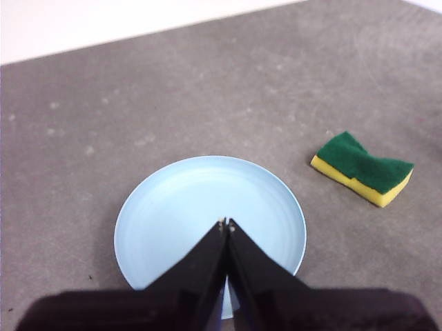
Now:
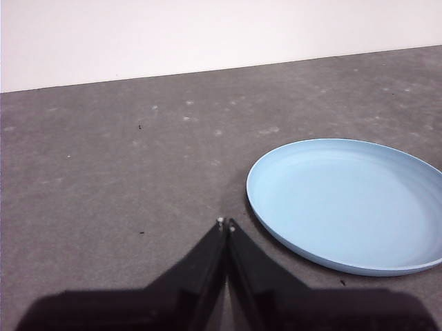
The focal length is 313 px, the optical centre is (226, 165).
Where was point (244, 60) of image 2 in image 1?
[116, 32]
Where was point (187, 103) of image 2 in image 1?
[51, 106]
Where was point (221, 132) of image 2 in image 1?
[92, 149]
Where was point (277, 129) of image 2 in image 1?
[153, 137]
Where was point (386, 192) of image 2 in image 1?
[246, 210]
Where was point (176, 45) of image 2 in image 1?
[28, 25]
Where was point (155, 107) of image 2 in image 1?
[13, 117]
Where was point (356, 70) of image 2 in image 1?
[234, 41]
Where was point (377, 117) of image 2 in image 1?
[248, 109]
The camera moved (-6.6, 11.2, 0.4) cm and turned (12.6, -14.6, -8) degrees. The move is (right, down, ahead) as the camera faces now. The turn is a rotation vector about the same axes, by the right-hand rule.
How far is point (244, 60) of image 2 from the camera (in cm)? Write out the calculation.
In image 1: (116, 32)
Lens distortion: small
Corrected for the turn = (116, 32) rotated by (-12.6, 14.6, 8) degrees = (217, 105)
Shift in y = 105 - 60 = 45 px
Pixels from centre = 105 - 165 = -60 px
Depth = (focal length * move down - pixels from centre * move ahead) / shift = (313 * 11.2 - (-60) * 0.4) / 45 = (3505.6 - (-24)) / 45 = 3529.6 / 45 = 78.4 cm
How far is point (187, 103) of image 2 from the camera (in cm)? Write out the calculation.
In image 1: (51, 106)
Lens distortion: small
Corrected for the turn = (51, 106) rotated by (-12.6, 14.6, 8) degrees = (151, 162)
Shift in y = 162 - 103 = 59 px
Pixels from centre = 162 - 165 = -3 px
Depth = (focal length * move down - pixels from centre * move ahead) / shift = (313 * 11.2 - (-3) * 0.4) / 59 = (3505.6 - (-1.2)) / 59 = 3506.8 / 59 = 59.4 cm
